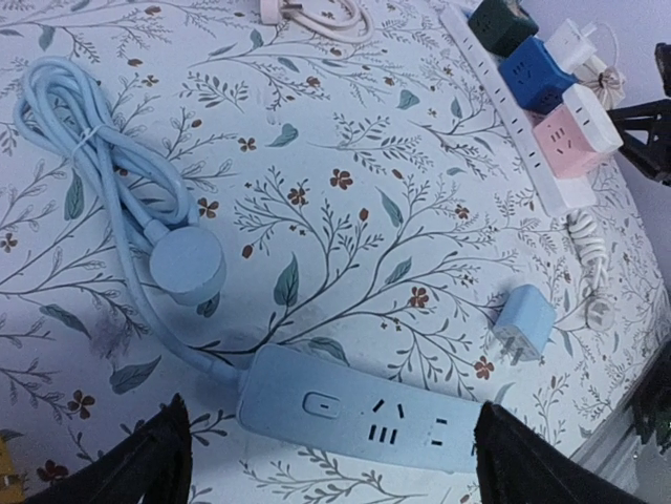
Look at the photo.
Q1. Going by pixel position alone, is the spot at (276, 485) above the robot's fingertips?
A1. no

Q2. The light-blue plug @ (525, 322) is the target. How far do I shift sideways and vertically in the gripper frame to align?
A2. right 13.6 cm; down 5.8 cm

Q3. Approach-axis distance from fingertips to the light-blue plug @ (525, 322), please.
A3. about 11.8 cm

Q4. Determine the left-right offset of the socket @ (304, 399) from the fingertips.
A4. left 1.4 cm

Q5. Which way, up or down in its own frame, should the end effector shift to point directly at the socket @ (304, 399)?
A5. down

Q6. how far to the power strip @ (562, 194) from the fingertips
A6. about 31.9 cm

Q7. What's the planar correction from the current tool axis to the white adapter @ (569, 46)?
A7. right 23.3 cm; up 15.3 cm

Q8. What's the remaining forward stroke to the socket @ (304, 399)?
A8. about 4.9 cm

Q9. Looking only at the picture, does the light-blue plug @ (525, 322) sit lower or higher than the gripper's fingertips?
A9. higher

